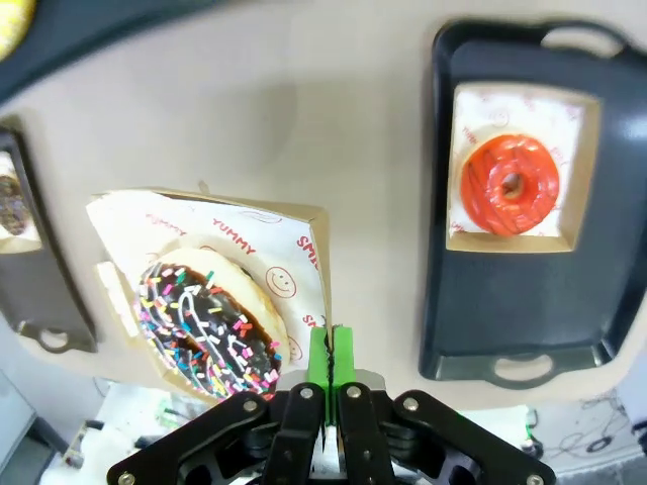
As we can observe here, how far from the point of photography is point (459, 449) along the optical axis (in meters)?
0.080

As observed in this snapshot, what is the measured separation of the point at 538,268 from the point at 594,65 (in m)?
0.219

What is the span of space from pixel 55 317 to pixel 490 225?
66.6 cm

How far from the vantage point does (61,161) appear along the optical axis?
358mm

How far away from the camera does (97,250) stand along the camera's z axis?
421mm

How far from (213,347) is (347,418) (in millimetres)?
87

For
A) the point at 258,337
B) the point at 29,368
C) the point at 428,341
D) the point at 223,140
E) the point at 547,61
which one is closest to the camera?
the point at 258,337

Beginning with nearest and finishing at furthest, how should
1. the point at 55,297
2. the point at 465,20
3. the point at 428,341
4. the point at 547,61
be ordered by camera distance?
the point at 465,20 < the point at 547,61 < the point at 428,341 < the point at 55,297

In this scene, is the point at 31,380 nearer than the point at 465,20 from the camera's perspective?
No

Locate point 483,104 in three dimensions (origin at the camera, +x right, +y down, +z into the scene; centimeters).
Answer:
(13.2, -12.3, 27.0)

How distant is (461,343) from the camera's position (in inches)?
16.30

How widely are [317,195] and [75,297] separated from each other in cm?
39.8

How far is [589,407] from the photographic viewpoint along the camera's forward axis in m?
1.746

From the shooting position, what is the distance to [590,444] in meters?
1.964

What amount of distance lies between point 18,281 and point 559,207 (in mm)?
797

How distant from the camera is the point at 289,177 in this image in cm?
34.1

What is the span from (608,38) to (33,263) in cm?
78.5

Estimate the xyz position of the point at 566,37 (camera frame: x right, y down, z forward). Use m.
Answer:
(0.210, -0.186, 0.229)

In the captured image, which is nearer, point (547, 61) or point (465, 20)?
point (465, 20)

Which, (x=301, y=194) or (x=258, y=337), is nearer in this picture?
(x=258, y=337)

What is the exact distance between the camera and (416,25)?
0.841ft

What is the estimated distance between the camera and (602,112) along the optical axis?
0.256m

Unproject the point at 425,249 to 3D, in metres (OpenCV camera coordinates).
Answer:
(0.101, -0.003, 0.362)
